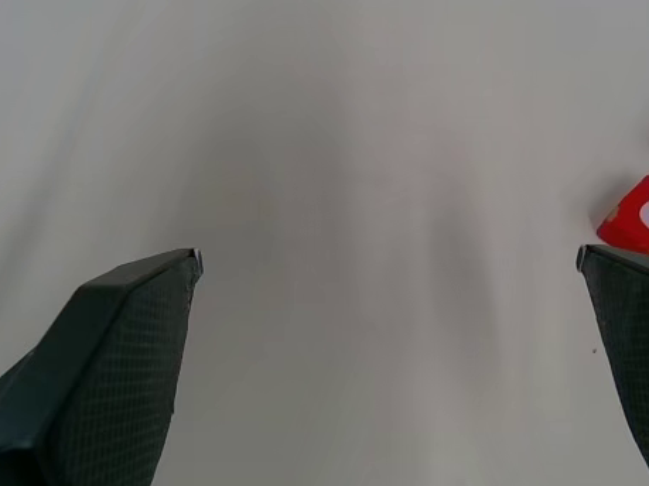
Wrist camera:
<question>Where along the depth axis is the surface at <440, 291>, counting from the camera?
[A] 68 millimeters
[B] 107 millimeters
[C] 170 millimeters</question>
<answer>C</answer>
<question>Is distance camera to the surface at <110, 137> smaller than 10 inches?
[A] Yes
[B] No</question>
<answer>A</answer>
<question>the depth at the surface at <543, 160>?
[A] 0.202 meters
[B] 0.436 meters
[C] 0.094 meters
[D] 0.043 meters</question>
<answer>A</answer>
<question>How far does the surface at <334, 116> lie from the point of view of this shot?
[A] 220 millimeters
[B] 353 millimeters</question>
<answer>A</answer>
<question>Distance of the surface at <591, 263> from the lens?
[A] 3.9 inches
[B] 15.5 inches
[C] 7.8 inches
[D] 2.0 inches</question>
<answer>A</answer>
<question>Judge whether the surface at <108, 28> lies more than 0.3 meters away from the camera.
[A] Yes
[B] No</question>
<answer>B</answer>
